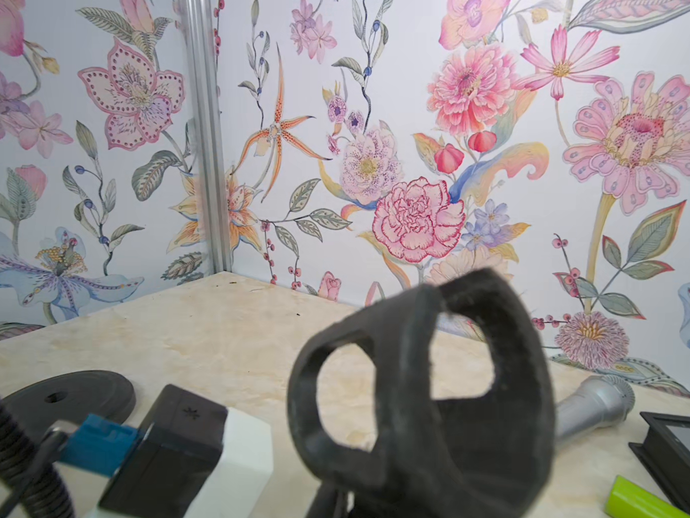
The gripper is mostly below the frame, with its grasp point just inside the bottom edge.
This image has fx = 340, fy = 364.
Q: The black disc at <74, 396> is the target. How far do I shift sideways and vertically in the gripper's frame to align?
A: 0.305 m left / 0.144 m down
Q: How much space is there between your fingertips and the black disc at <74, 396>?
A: 0.384 m
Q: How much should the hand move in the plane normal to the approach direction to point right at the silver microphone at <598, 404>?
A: 0.217 m right / 0.168 m down
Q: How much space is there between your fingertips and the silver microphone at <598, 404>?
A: 0.342 m
